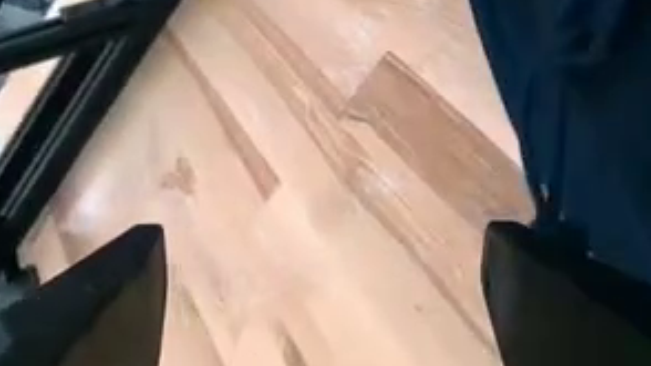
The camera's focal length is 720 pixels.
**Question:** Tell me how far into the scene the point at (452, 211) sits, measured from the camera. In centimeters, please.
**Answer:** 31.5 cm

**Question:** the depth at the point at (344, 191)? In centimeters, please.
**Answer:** 35.8 cm

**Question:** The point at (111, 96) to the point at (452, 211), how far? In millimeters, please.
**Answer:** 311 mm

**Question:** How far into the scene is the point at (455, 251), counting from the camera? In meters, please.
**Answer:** 0.310 m

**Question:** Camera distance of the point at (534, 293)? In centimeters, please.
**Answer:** 9.3 cm

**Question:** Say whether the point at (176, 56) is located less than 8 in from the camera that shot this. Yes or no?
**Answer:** no

